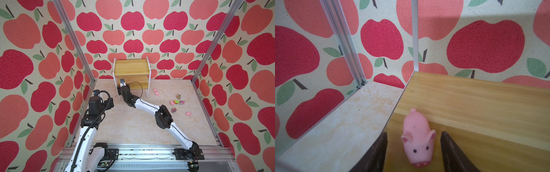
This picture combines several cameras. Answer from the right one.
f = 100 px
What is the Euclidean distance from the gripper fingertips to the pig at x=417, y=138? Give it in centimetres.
0.8 cm.

